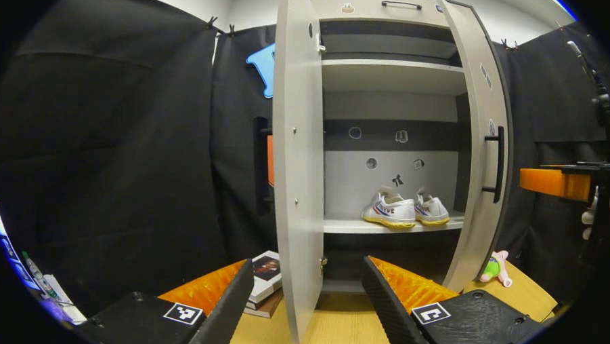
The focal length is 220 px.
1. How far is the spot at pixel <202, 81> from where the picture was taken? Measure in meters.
Roughly 0.848 meters from the viewpoint.
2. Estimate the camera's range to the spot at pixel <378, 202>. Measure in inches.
20.9 inches, roughly.
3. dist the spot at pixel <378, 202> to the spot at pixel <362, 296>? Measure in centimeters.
About 35.9 centimeters.
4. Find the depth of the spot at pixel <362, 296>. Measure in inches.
22.2 inches, roughly.
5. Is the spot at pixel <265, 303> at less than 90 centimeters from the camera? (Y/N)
Y
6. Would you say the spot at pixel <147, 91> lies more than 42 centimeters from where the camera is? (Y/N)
Y
